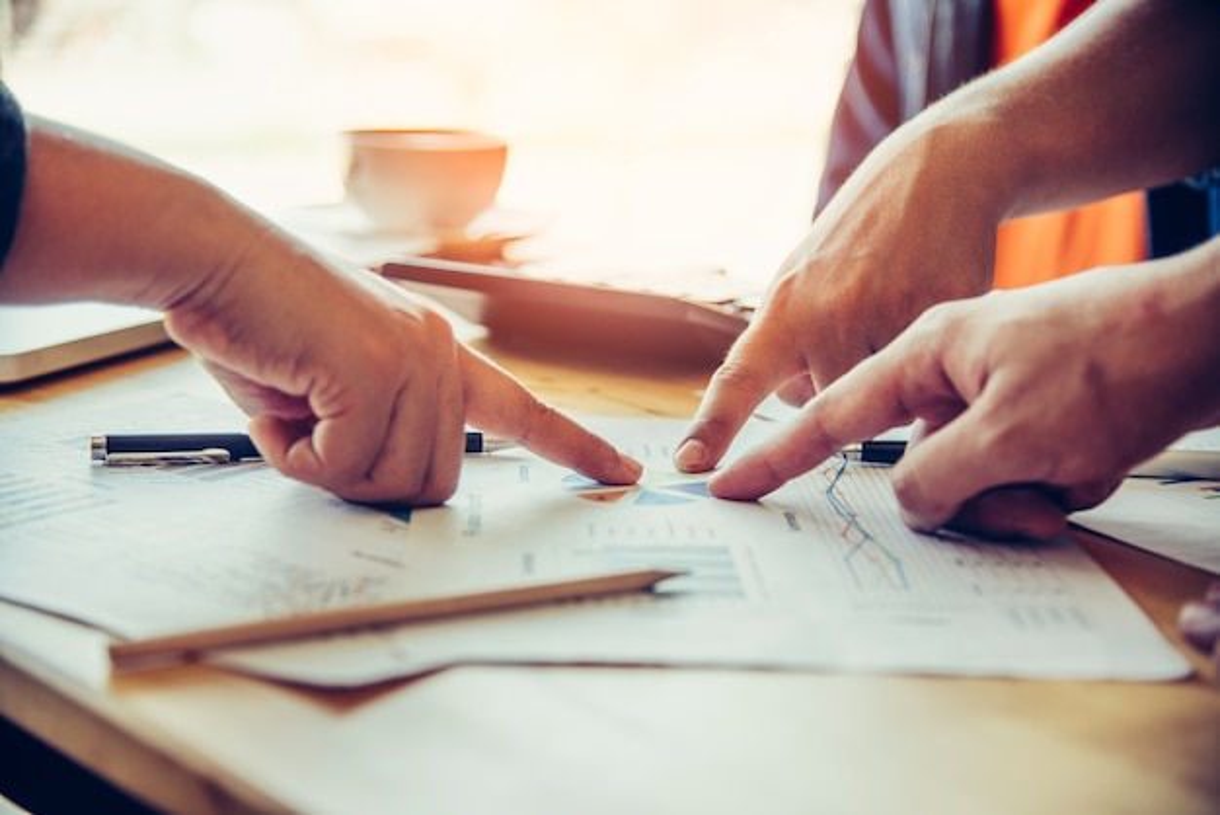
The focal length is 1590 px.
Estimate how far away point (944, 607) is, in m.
0.453
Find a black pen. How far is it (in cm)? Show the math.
Position in the image: (211, 447)
Edge pixels: (90, 451), (511, 443)
Size in pixels = sqrt((511 - 90)^2 + (451 - 443)^2) = 421 px
Physical size ≈ 14.5 cm
Depth = focal length * physical size / size in pixels = 1590 * 14.5 / 421 = 54.8 cm
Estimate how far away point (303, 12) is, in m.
1.223
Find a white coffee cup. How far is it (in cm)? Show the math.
Position in the image: (423, 176)
Edge pixels: (345, 178), (503, 174)
Size in pixels = sqrt((503 - 345)^2 + (178 - 174)^2) = 158 px
Physical size ≈ 8.5 cm
Depth = focal length * physical size / size in pixels = 1590 * 8.5 / 158 = 85.5 cm
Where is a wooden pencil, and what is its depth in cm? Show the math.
Position in the image: (375, 617)
Edge pixels: (110, 656), (679, 574)
Size in pixels = sqrt((679 - 110)^2 + (656 - 574)^2) = 575 px
Physical size ≈ 15.3 cm
Depth = focal length * physical size / size in pixels = 1590 * 15.3 / 575 = 42.3 cm
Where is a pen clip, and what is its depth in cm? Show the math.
Position in the image: (170, 457)
Edge pixels: (102, 459), (232, 457)
Size in pixels = sqrt((232 - 102)^2 + (459 - 457)^2) = 130 px
Physical size ≈ 4.5 cm
Depth = focal length * physical size / size in pixels = 1590 * 4.5 / 130 = 55.0 cm
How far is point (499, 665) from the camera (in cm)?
42.0
